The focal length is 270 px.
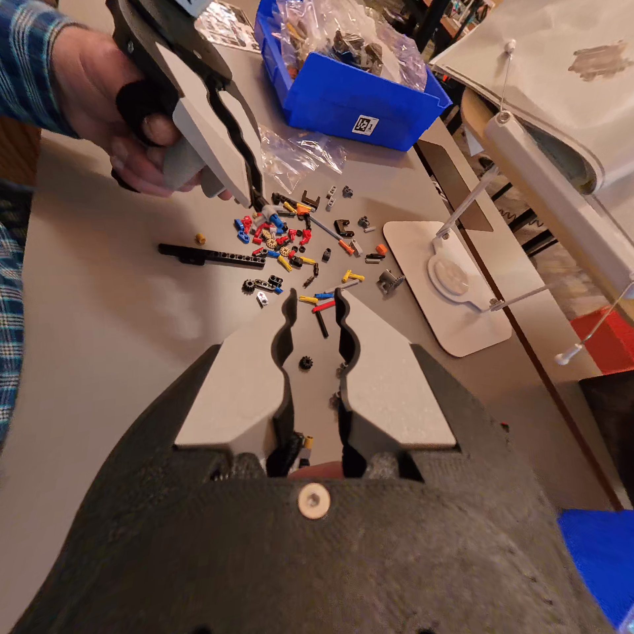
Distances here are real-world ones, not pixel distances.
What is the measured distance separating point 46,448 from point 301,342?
0.655ft

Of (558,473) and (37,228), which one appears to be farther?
(558,473)

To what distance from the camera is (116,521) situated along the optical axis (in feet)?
0.163

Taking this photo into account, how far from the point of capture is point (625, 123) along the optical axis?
0.218 meters

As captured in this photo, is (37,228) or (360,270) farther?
(360,270)

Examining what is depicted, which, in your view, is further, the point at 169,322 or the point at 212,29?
the point at 212,29

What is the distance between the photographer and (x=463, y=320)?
1.259 ft

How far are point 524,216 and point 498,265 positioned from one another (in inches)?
68.59

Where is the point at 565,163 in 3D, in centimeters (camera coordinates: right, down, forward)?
(23.2, -14.3, 24.9)

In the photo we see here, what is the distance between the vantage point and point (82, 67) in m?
0.181

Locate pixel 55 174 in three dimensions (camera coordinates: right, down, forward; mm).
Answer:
(-248, -135, 253)

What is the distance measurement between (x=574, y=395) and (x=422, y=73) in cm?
59.8

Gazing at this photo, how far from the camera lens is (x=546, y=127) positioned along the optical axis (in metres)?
0.239

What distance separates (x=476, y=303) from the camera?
1.319 feet

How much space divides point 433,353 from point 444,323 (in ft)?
0.177

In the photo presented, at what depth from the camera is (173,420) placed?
0.222 feet

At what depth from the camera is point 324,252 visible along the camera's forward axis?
1.108ft

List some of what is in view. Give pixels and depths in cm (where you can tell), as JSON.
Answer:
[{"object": "small black gear", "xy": [305, 362], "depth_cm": 25.9}, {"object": "clear bag", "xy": [298, 154]}, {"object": "long black beam", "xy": [212, 255], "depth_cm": 27.3}]
